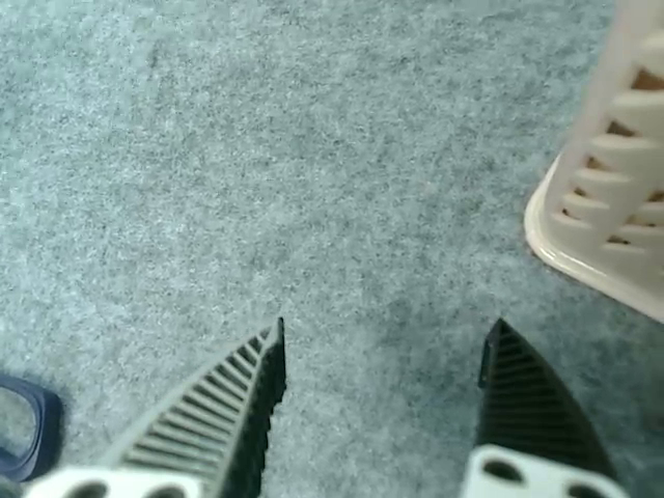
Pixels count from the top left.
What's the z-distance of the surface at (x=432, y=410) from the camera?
about 15.5cm
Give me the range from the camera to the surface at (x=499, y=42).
about 18.0cm
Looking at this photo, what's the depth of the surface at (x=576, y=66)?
about 17.4cm
